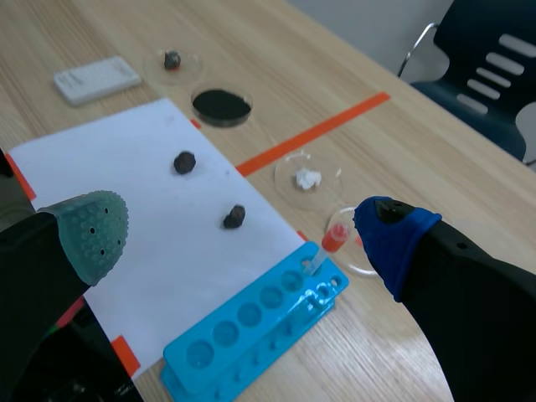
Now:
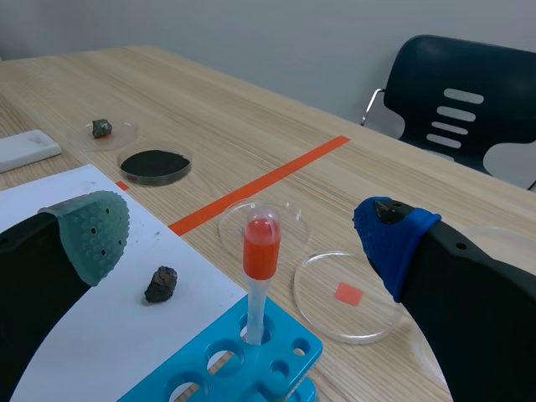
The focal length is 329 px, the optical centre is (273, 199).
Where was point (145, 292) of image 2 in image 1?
[224, 221]
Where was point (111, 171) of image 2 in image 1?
[185, 107]
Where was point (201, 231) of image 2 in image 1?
[260, 175]
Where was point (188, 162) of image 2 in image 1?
[248, 107]
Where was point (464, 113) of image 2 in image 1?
[513, 64]
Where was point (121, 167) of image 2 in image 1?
[193, 104]
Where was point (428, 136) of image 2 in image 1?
[469, 82]
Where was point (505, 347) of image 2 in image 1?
on the gripper
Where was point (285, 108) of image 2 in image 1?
[336, 51]
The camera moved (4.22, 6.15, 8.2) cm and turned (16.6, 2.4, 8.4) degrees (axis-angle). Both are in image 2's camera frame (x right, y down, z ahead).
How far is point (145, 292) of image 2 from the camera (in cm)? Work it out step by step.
In image 1: (224, 221)
Lens distortion: small
Corrected for the turn = (224, 221) rotated by (-16.6, -2.4, -8.4) degrees = (217, 331)
Parallax in x = 217 - 145 = 72 px
Pixels from centre = 217 - 273 = -56 px
Depth = (focal length * move right - pixels from centre * move ahead) / parallax = (329 * 4.22 - (-56) * 8.2) / 72 = (1388.38 - (-459.2)) / 72 = 1847.58 / 72 = 25.7 cm
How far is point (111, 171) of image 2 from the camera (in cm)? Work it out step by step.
In image 1: (185, 107)
Lens distortion: small
Corrected for the turn = (185, 107) rotated by (-16.6, -2.4, -8.4) degrees = (168, 218)
Parallax in x = 168 - 111 = 57 px
Pixels from centre = 168 - 273 = -105 px
Depth = (focal length * move right - pixels from centre * move ahead) / parallax = (329 * 4.22 - (-105) * 8.2) / 57 = (1388.38 - (-861)) / 57 = 2249.38 / 57 = 39.5 cm
